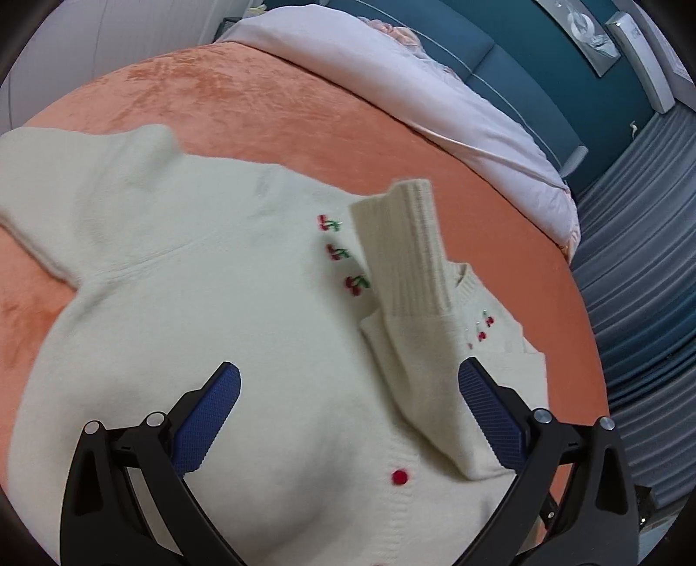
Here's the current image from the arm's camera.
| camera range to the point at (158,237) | 6.2 in |
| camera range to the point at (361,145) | 17.8 in |
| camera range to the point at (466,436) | 6.6 in |
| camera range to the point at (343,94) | 23.6 in |
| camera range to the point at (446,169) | 25.2 in |
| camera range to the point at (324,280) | 8.6 in |
